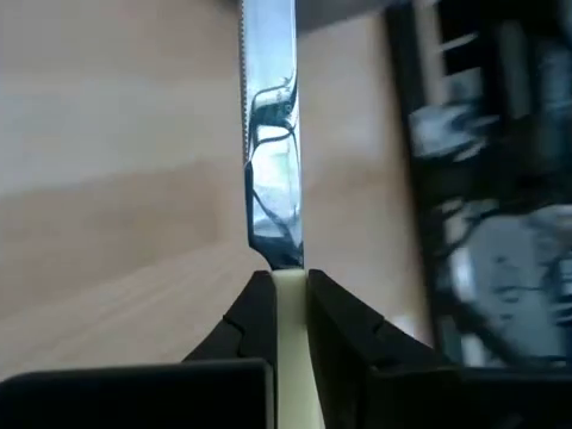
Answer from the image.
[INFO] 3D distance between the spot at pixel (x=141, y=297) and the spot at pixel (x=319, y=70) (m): 0.230
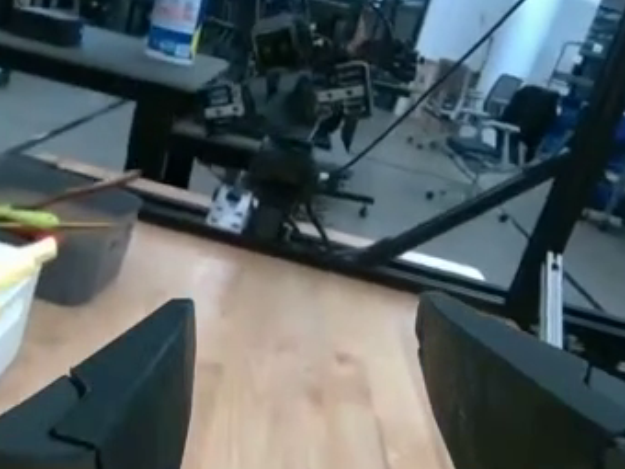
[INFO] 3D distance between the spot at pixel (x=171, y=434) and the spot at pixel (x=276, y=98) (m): 0.530
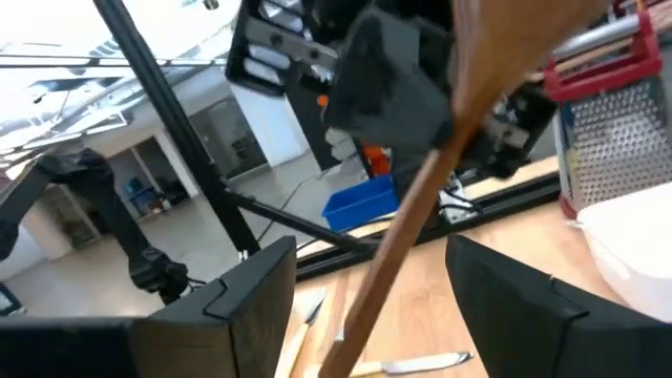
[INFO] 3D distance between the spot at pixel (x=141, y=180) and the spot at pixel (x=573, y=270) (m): 5.593
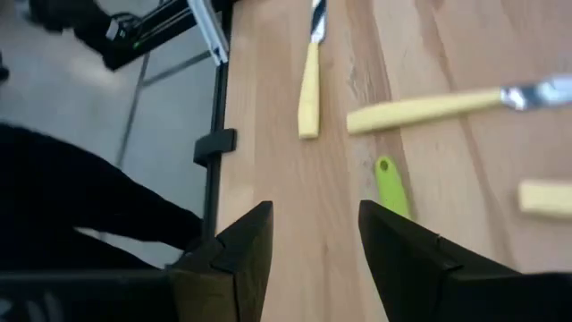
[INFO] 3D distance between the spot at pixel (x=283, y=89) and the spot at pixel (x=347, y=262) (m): 0.182
